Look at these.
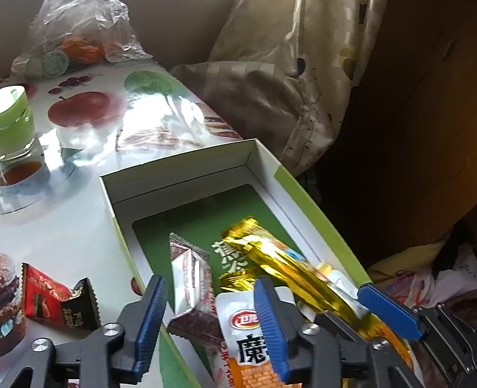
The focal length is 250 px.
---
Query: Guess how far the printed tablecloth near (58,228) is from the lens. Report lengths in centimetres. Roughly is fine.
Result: Around 15 cm.
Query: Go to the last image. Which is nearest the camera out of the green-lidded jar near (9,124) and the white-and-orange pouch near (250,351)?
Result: The white-and-orange pouch.
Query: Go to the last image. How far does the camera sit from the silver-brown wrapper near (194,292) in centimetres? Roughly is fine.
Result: Around 12 cm.
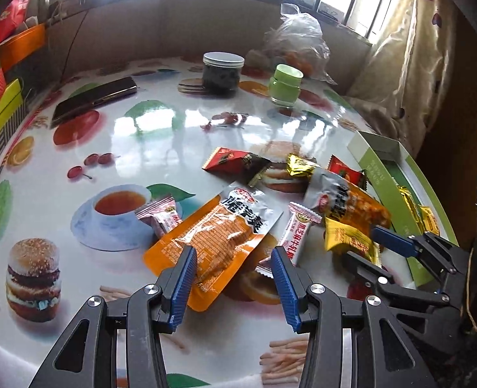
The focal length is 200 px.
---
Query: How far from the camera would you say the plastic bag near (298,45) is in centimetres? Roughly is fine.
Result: Around 37 cm.
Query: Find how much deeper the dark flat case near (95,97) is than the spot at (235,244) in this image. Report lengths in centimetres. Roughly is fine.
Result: Around 10 cm.
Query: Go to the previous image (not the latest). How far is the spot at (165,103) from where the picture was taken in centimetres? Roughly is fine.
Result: Around 29 cm.
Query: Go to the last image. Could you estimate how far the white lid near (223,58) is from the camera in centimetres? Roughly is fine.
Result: Around 27 cm.
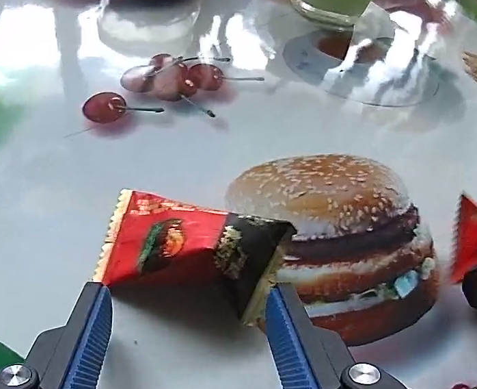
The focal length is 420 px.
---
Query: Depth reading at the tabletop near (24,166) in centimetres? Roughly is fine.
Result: Around 15 cm.
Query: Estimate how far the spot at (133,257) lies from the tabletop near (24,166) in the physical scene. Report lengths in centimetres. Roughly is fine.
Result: Around 6 cm.
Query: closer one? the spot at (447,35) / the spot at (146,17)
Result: The spot at (146,17).
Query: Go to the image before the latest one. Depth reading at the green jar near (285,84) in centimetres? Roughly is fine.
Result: Around 28 cm.
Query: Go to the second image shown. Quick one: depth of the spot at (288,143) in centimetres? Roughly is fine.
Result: Around 25 cm.
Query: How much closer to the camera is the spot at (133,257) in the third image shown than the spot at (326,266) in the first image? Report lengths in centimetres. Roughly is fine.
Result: 6 cm.
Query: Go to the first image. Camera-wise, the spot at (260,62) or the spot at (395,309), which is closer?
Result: The spot at (395,309).
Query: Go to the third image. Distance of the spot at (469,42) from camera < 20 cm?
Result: No.
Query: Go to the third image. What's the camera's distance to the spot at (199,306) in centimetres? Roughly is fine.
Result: Around 14 cm.
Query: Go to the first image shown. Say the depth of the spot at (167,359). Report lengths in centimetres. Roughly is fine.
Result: Around 12 cm.
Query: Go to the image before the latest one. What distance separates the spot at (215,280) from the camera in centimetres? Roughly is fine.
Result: Around 12 cm.
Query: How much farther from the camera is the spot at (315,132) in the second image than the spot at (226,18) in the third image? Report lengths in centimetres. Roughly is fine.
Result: 6 cm.
